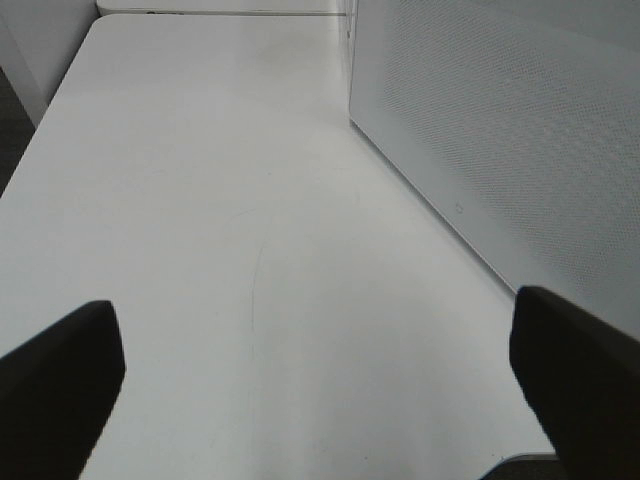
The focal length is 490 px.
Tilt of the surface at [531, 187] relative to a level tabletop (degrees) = 89°
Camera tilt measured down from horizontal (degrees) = 52°
